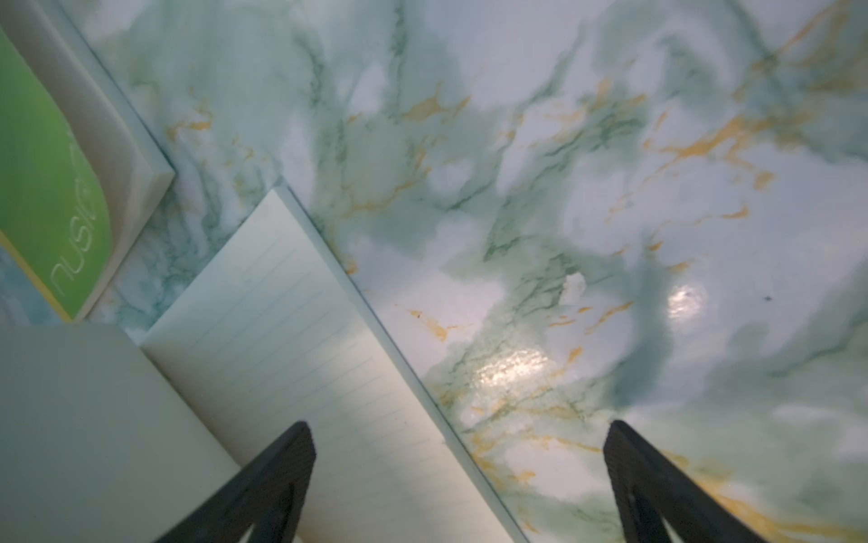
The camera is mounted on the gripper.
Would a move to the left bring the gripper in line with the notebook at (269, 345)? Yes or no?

Yes

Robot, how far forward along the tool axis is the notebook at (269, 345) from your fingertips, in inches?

2.0

